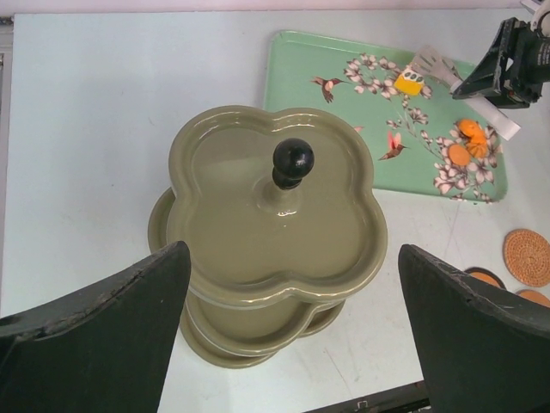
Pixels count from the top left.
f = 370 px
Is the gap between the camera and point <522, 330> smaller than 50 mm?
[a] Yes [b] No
[b]
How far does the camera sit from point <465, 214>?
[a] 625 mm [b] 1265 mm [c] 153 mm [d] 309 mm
[a]
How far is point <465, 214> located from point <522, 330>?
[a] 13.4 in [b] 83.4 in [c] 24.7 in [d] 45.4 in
[c]
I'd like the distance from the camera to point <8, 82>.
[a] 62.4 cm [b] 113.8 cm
[a]
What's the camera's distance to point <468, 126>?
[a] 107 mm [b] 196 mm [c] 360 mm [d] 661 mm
[d]
